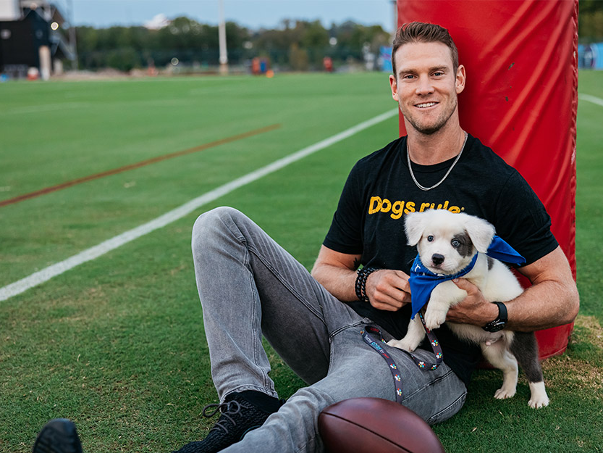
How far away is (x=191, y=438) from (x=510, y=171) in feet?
5.87

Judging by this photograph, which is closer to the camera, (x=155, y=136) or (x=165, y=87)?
(x=155, y=136)

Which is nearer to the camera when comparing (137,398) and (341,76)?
(137,398)

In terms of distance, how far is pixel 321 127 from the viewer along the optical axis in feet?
52.1

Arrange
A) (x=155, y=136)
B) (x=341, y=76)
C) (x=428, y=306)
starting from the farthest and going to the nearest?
(x=341, y=76), (x=155, y=136), (x=428, y=306)

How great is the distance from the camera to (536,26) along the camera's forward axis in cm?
327

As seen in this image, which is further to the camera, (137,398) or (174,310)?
(174,310)

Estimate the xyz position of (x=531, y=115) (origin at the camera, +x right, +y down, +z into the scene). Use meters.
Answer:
(1.11, -0.54, 3.35)

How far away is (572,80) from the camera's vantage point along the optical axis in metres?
3.45

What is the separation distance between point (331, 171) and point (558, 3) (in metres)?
6.66

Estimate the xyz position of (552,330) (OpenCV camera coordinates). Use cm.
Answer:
(128, 53, 354)

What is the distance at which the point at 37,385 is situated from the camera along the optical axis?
3.64 m

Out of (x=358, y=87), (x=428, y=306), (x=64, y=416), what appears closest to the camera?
(x=428, y=306)

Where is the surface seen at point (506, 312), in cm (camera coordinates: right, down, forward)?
(83, 35, 283)

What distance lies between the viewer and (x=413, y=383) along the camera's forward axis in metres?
2.82

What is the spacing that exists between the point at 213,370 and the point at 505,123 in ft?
5.89

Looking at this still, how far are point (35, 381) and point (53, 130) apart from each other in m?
14.0

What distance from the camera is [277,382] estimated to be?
364 centimetres

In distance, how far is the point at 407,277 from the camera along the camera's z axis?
117 inches

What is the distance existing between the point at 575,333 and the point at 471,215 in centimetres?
153

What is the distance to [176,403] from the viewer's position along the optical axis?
3.42 metres

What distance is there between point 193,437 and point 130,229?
4.10 meters

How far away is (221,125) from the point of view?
17098mm
